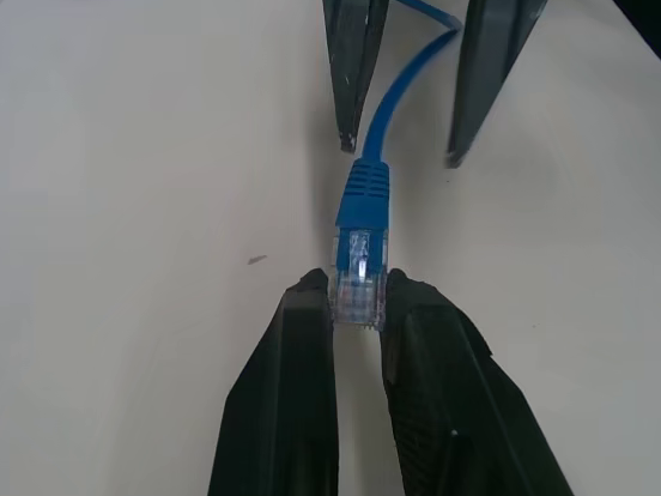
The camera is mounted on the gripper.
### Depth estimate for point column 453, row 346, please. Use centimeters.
Approximately 7 centimeters.

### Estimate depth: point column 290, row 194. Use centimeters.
Approximately 17 centimeters.

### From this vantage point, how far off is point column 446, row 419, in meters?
0.06 meters, roughly.

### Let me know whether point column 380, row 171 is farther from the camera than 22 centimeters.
No

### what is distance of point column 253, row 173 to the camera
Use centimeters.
Roughly 18 centimeters from the viewpoint.

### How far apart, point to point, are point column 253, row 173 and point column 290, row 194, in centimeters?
Around 2 centimeters.

